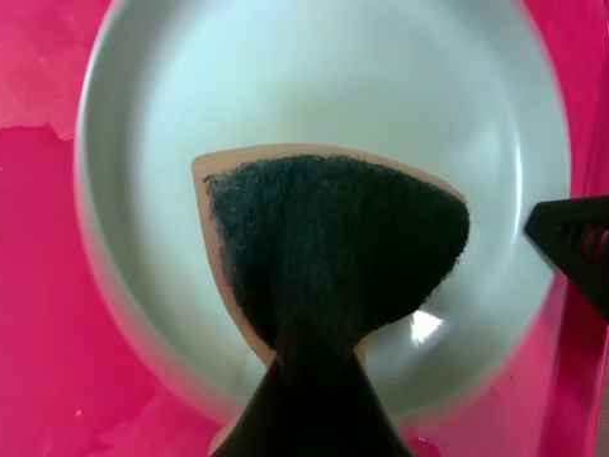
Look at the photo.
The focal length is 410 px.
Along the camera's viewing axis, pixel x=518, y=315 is 174 mm out.
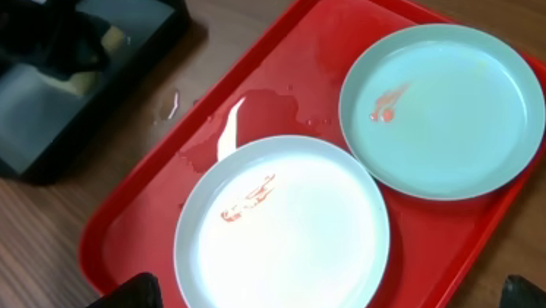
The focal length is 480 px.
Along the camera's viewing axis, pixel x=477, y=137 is 412 mm out.
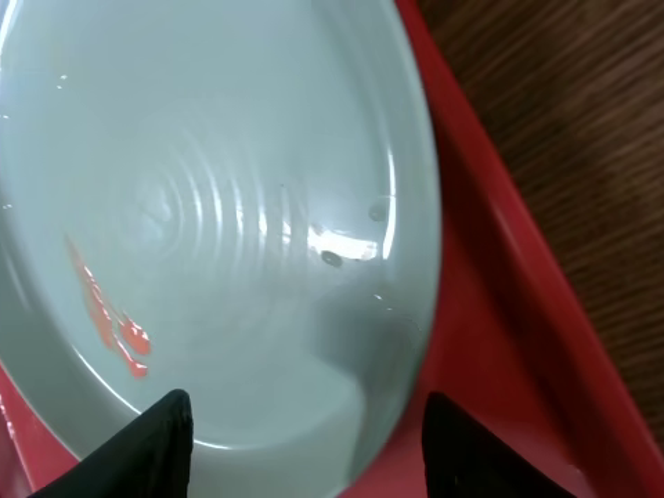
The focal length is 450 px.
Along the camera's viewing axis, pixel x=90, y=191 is 147 mm out.
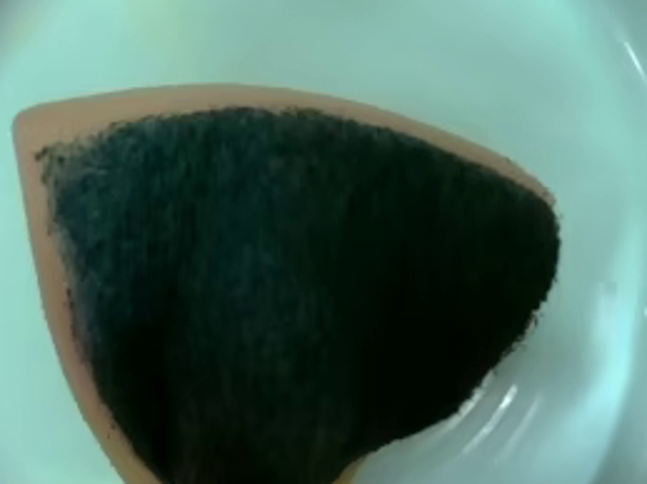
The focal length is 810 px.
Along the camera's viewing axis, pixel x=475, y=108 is 171 mm out.
